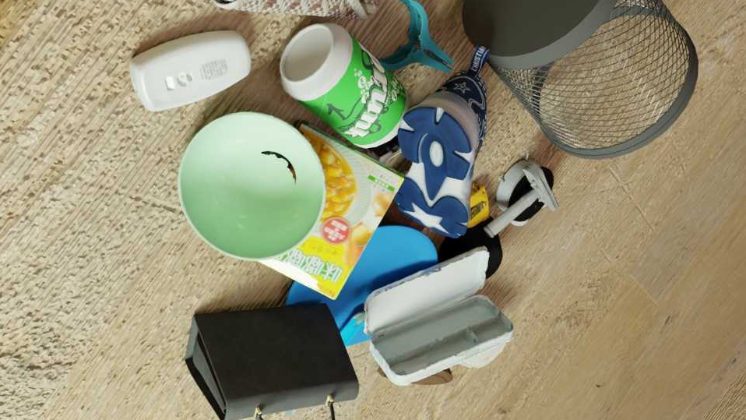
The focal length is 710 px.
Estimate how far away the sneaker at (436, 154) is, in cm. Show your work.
Edges: (478, 46), (440, 235)
Physical size parallel to the image plane ≈ 23.1 cm
Size in the image = sqrt((478 - 440)^2 + (235 - 46)^2) = 193 px
Distance = focal length * physical size / size in the image = 710 * 23.1 / 193 = 85.0 cm
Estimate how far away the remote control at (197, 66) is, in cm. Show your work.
Edges: (132, 88), (249, 49)
Physical size parallel to the image plane ≈ 11.7 cm
Size in the image = sqrt((249 - 132)^2 + (88 - 49)^2) = 123 px
Distance = focal length * physical size / size in the image = 710 * 11.7 / 123 = 67.5 cm
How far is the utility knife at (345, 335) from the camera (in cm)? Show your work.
Edges: (362, 330), (285, 412)
Physical size parallel to the image plane ≈ 16.1 cm
Size in the image = sqrt((362 - 285)^2 + (412 - 330)^2) = 112 px
Distance = focal length * physical size / size in the image = 710 * 16.1 / 112 = 102.1 cm
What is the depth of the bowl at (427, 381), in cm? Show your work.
Edges: (381, 376), (453, 377)
Physical size parallel to the image plane ≈ 11.4 cm
Size in the image = sqrt((453 - 381)^2 + (377 - 376)^2) = 72 px
Distance = focal length * physical size / size in the image = 710 * 11.4 / 72 = 112.4 cm
